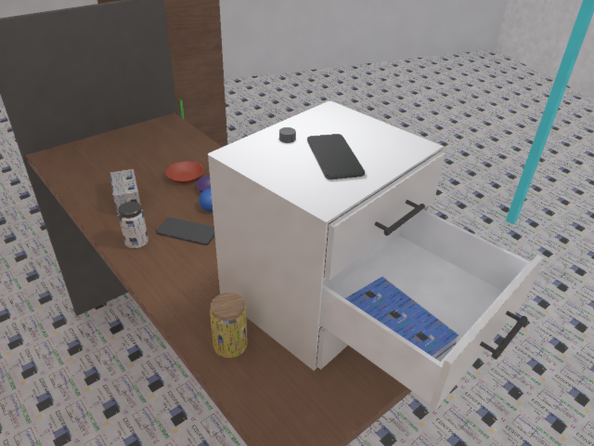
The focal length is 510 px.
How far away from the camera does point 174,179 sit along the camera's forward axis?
5.078ft

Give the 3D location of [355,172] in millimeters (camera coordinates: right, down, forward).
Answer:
(107, -92, 920)

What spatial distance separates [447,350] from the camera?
3.040ft

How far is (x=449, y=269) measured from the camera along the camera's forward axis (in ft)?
3.614

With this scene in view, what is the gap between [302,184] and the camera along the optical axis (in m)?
0.898

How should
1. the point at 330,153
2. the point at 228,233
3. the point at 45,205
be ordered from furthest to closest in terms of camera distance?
the point at 45,205 > the point at 228,233 > the point at 330,153

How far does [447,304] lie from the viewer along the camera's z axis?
1.020m

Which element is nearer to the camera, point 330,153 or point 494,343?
point 330,153

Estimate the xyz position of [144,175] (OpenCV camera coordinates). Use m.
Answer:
(-0.486, -0.152, 1.615)

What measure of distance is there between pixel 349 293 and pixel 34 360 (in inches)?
59.70

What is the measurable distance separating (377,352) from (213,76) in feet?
6.325

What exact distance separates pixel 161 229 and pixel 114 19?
77.5 cm

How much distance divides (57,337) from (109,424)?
493 millimetres

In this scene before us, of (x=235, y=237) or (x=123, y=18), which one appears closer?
(x=235, y=237)

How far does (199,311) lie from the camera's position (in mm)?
1162

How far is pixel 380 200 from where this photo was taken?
0.893 metres

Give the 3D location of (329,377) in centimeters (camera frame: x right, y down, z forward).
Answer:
(6.5, 31.4, 103.1)

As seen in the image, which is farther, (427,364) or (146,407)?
(146,407)

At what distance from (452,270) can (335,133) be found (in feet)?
1.280

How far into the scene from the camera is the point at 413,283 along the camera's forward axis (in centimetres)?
106.4

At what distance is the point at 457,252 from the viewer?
1.094 metres

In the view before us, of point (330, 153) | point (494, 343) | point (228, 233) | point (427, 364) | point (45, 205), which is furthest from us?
point (494, 343)

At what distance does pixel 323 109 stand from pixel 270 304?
1.482 ft
